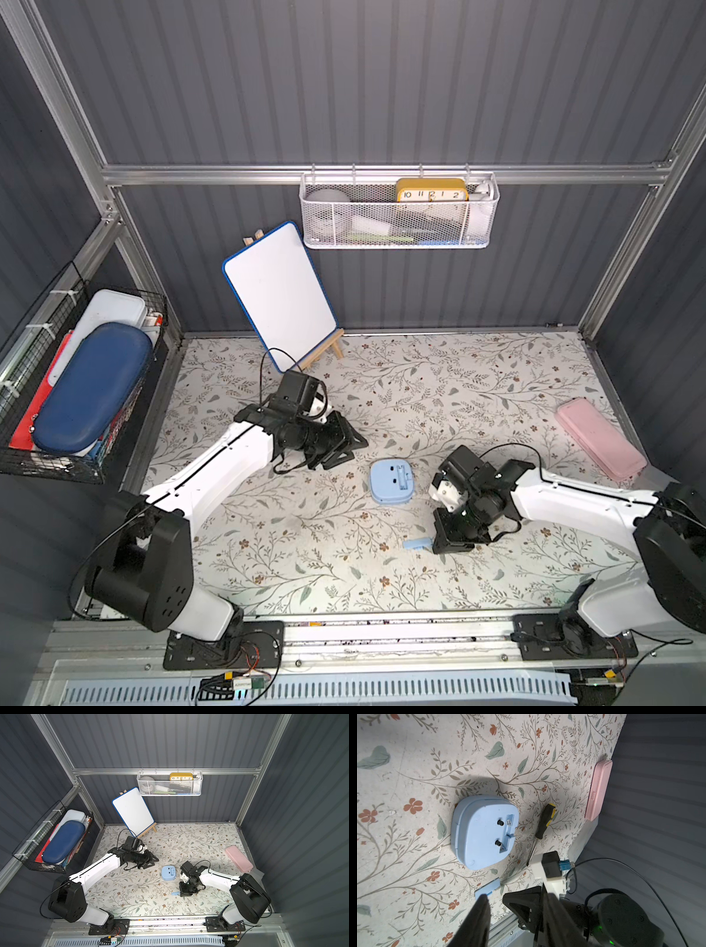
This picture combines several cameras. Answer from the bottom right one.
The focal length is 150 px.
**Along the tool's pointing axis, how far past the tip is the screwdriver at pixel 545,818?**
Roughly 23 cm.

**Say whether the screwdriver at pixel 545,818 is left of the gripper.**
No.

